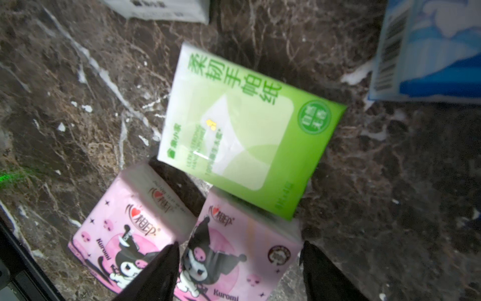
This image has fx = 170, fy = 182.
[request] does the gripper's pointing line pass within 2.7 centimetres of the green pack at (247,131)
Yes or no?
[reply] No.
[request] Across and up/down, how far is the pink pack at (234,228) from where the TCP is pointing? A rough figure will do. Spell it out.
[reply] Left zero centimetres; up two centimetres.
